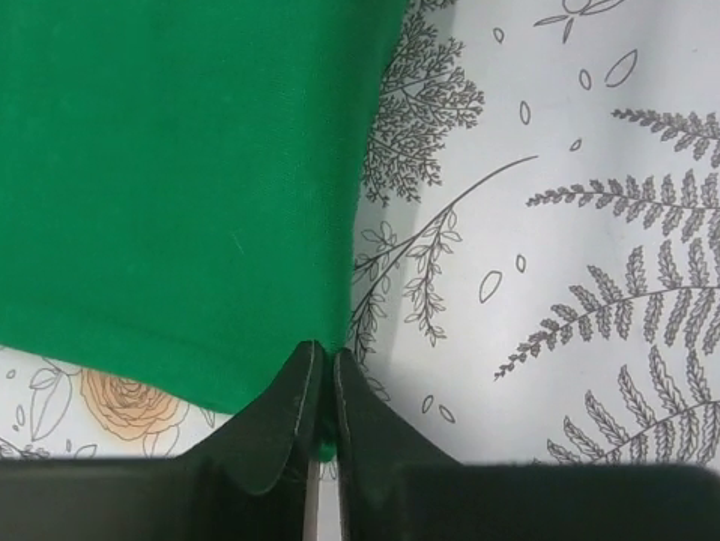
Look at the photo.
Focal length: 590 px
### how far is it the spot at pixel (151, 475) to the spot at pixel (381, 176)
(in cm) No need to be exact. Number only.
13

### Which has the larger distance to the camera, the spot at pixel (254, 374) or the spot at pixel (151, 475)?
spot at pixel (254, 374)

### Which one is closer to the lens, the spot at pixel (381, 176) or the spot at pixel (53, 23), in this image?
spot at pixel (381, 176)

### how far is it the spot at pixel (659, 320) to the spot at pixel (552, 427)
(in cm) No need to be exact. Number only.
3

